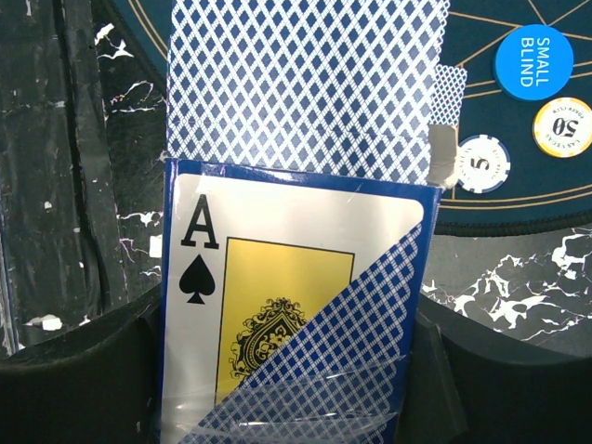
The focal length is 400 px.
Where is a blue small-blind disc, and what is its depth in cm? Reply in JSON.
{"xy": [534, 58], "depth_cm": 26.6}
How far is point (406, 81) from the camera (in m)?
0.091
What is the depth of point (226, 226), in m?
0.097
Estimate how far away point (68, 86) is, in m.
0.304
